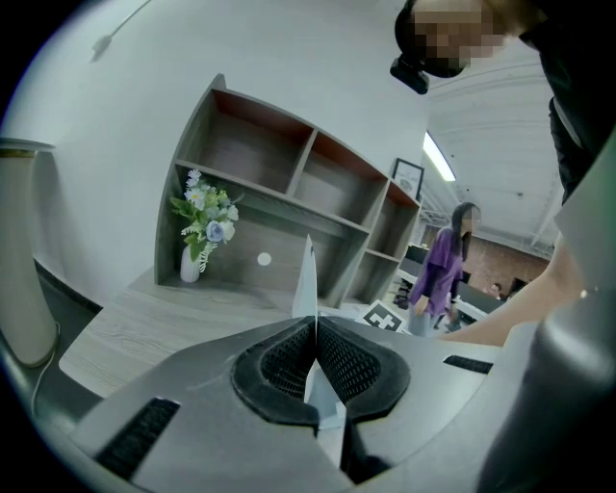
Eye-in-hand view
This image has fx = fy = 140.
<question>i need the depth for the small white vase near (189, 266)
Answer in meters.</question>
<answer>About 0.364 metres</answer>
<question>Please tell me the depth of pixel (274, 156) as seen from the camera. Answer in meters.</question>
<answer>About 0.431 metres</answer>
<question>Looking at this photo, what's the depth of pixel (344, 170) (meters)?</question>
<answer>About 0.534 metres</answer>
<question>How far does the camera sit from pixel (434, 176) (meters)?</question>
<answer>About 2.433 metres</answer>
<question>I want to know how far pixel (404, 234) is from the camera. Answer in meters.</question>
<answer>About 0.629 metres</answer>
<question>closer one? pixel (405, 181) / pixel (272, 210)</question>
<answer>Pixel (272, 210)</answer>
